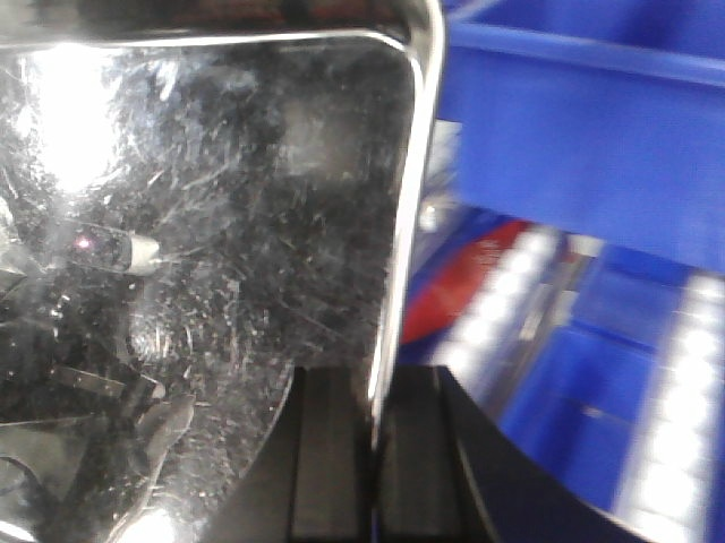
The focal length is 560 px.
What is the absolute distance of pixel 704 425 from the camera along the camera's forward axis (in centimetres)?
39.4

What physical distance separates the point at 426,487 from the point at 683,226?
17.87 inches

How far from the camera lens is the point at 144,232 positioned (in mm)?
159

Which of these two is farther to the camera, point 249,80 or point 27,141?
point 27,141

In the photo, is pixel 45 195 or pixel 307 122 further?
pixel 45 195

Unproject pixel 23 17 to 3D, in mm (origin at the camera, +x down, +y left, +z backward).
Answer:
(-79, 114, -189)

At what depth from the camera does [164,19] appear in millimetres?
168

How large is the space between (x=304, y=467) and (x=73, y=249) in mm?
124

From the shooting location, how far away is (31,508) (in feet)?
0.558

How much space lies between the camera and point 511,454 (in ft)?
0.275

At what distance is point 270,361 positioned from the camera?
0.499 ft

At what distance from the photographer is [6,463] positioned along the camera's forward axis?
0.173 metres

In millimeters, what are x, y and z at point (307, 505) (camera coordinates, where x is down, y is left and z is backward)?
(35, 8, -79)

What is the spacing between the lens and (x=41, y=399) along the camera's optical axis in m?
0.182

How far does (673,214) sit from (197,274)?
42.3 cm

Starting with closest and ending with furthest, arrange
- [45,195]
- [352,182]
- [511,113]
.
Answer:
1. [352,182]
2. [45,195]
3. [511,113]

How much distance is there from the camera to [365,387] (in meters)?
0.115

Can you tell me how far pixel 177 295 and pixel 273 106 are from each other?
0.059 meters

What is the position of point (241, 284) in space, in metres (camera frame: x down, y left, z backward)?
(0.009, 0.033, -0.152)

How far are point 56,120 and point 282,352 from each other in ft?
0.349

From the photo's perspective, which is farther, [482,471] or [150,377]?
[150,377]

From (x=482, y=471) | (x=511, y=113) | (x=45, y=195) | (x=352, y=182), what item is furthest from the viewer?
(x=511, y=113)

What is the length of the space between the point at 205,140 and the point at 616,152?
389 millimetres
